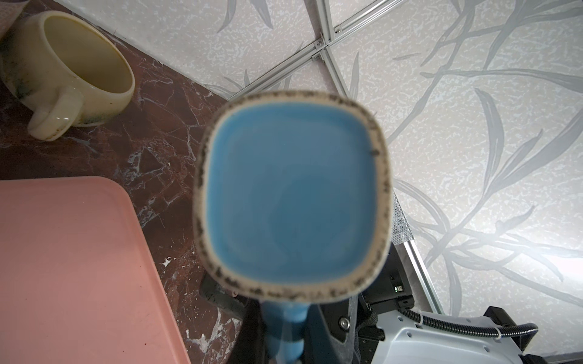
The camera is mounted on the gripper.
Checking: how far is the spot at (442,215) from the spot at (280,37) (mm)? My estimate is 678 millimeters.
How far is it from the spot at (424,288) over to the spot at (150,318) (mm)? Around 681 millimeters.
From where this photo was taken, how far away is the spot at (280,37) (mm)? Estimated at 599 millimeters.
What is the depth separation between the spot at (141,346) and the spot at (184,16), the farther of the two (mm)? Roughly 196 millimeters farther from the camera.
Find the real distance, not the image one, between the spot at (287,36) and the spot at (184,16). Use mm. 287 millimeters or so.
